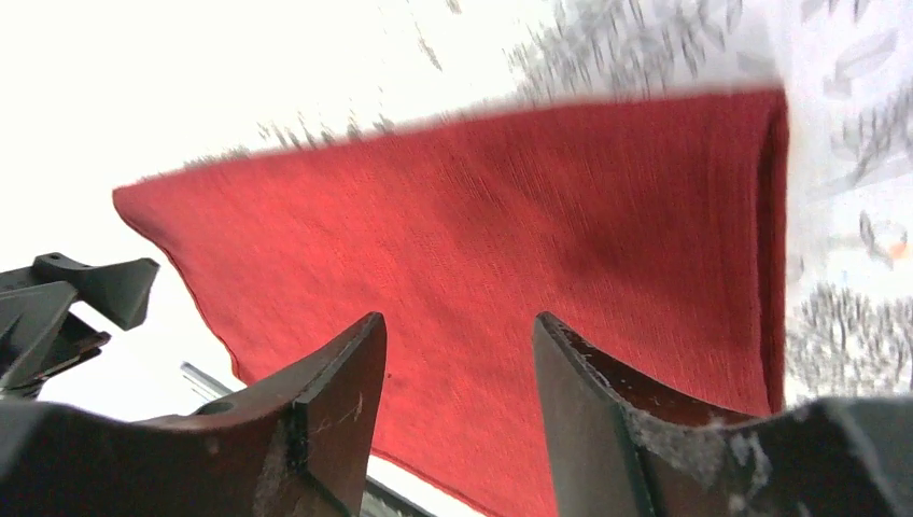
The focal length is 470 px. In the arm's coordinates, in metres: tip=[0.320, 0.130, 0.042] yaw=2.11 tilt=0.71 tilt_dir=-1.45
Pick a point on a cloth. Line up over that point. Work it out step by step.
Cloth: at (594, 212)
Spot straight below the gripper: (518, 270)
Error right in the picture ≈ 0.025 m
Error up in the picture ≈ 0.033 m
Picture right, in the arm's axes = (cos(yaw), sin(yaw)) = (cos(2.11), sin(2.11)) = (-0.513, 0.858)
Picture up, in the arm's axes = (-sin(yaw), cos(yaw)) = (-0.858, -0.513)
Move = error right * picture right + error up * picture up = 0.025 * (-0.513, 0.858) + 0.033 * (-0.858, -0.513) = (-0.041, 0.005) m
Target = tip + move = (0.320, 0.130) + (-0.041, 0.005) = (0.279, 0.135) m
Length of the move = sqrt((-0.041)^2 + 0.005^2) = 0.041 m
Lined up to begin with (within 0.02 m)? 0.041 >= 0.02, so no
